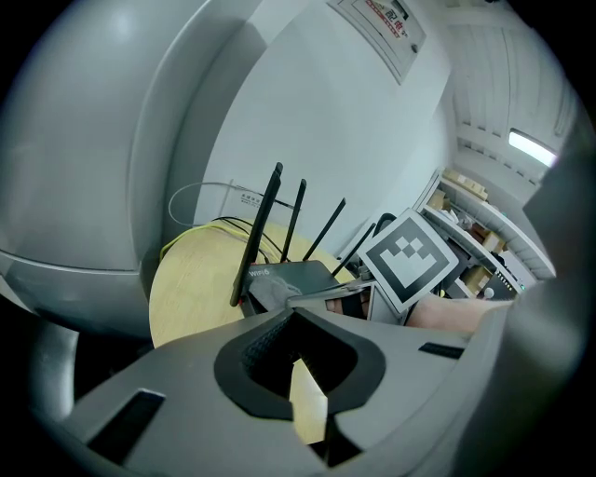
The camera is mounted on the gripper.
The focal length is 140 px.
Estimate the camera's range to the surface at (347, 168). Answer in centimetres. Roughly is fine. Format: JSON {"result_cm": 59}
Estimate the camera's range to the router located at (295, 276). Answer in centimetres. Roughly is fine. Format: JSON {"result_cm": 30}
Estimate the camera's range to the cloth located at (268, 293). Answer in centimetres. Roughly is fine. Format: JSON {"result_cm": 20}
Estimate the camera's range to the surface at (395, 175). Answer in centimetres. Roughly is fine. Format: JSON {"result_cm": 75}
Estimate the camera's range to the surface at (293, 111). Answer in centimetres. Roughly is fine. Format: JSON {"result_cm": 38}
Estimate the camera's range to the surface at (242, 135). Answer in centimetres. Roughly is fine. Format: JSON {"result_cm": 37}
